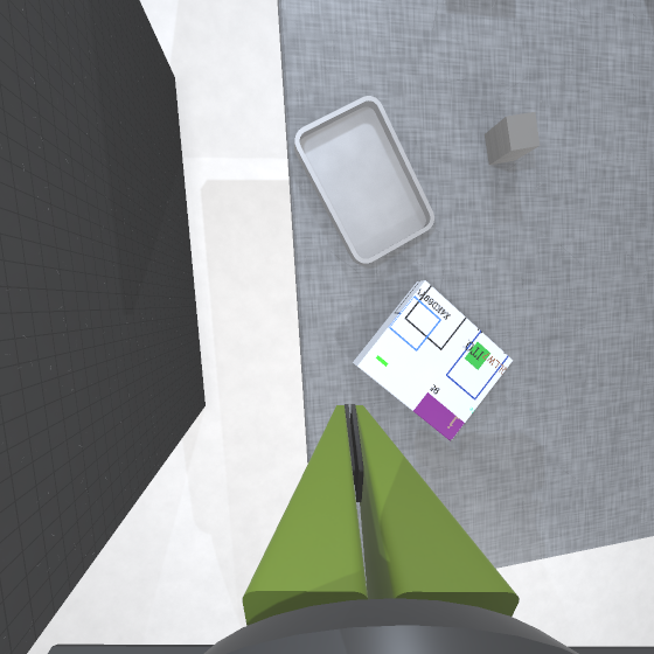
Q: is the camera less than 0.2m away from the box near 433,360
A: No
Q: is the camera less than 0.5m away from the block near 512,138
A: Yes
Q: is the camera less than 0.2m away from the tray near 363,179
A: No
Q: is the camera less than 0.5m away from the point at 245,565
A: No
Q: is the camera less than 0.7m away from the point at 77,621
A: No
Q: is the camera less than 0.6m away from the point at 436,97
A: Yes
